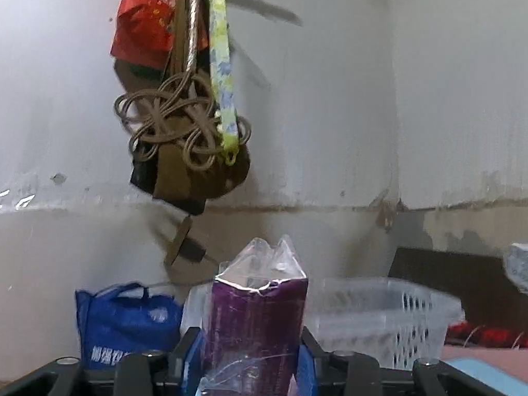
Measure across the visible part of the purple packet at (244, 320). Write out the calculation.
Real span ≈ 3.1 cm
Opposite edges: (210, 316), (300, 329)
Span in the image = √((300 - 210)² + (329 - 316)²) = 91 px
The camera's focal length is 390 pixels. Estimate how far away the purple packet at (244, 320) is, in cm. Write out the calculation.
Depth = focal length × real span / span in the image = 390 × 3.1 / 91 = 13.3 cm
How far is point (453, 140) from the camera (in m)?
1.177
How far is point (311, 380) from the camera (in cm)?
10.7
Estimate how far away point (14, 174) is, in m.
0.829
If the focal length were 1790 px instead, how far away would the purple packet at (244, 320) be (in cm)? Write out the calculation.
Depth = focal length × real span / span in the image = 1790 × 3.1 / 91 = 61.0 cm
